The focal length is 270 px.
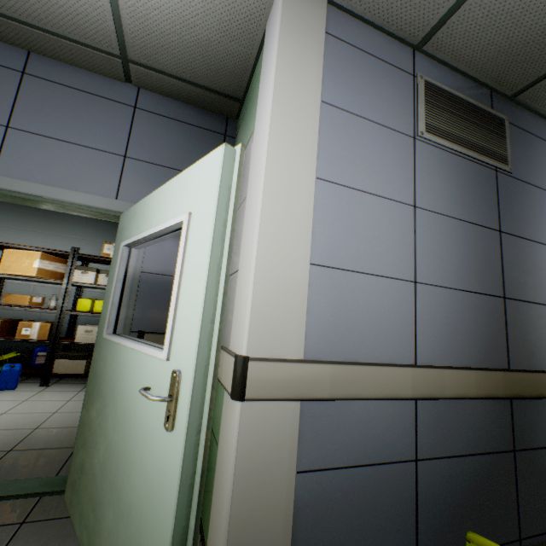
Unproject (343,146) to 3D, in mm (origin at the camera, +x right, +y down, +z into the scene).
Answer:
(413, -744, 1604)

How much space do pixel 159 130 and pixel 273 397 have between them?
249 centimetres

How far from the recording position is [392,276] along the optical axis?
1593 millimetres

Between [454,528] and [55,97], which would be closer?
[454,528]

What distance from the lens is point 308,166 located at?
4.78ft

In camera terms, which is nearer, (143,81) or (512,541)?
(512,541)

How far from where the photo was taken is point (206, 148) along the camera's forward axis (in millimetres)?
2625

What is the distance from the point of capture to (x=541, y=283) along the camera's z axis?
2.09 meters

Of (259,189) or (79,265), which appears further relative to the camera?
(79,265)

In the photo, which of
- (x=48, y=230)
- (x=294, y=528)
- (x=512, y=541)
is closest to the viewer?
(x=294, y=528)

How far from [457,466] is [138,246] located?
7.94ft

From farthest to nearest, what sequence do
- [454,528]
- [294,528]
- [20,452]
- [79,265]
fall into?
[79,265] → [20,452] → [454,528] → [294,528]

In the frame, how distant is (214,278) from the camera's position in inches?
43.4

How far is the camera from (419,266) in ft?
5.50

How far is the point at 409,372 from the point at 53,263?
5530 millimetres

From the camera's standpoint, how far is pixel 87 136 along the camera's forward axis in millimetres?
2279

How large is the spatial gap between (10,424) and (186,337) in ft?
10.9

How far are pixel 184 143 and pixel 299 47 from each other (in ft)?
4.62

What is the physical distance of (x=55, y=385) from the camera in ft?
14.6

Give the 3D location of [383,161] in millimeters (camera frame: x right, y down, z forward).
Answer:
(686, -692, 1696)

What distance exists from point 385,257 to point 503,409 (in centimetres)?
129

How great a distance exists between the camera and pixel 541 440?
6.04 feet

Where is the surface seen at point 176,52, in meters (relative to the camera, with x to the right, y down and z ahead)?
(-0.75, -1.71, 2.12)
